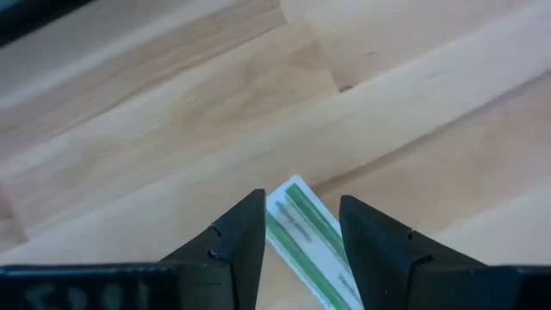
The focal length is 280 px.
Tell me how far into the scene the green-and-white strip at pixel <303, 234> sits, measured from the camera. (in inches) 5.8 in
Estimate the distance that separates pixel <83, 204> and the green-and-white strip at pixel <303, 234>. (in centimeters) 12.0 cm
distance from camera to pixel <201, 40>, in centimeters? 14.3 cm
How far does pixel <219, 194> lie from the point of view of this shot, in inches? 5.8 in
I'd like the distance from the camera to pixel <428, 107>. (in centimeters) 14.2 cm
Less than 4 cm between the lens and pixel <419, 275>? no
